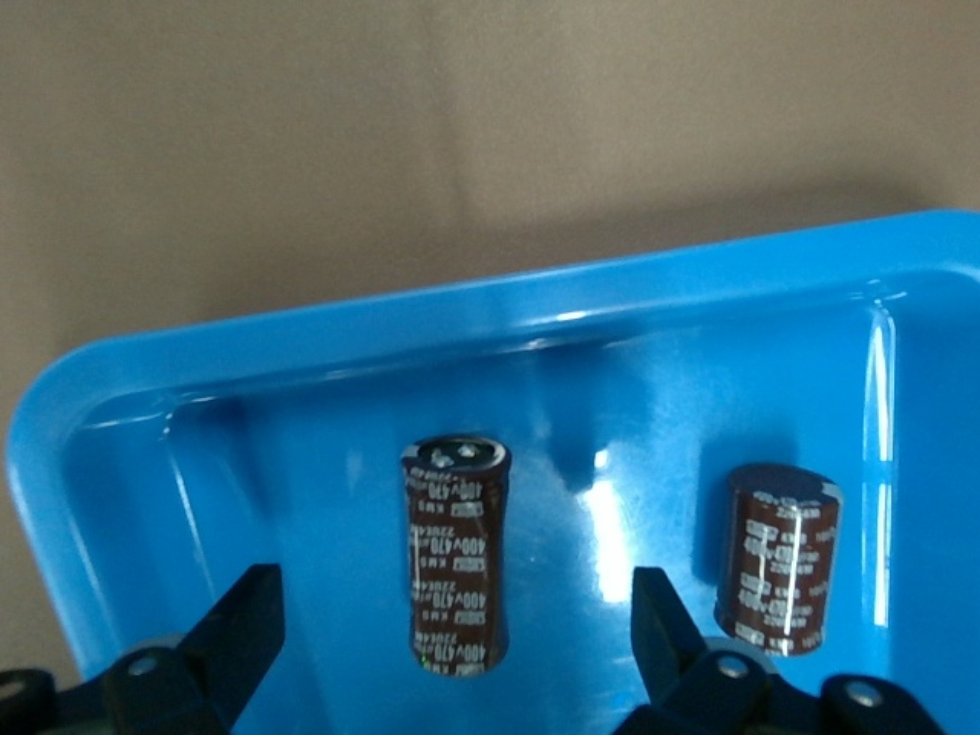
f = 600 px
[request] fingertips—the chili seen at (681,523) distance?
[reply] This photo doesn't show any chili.
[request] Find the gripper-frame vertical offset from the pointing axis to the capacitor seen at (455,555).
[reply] Up 0.7 inches.
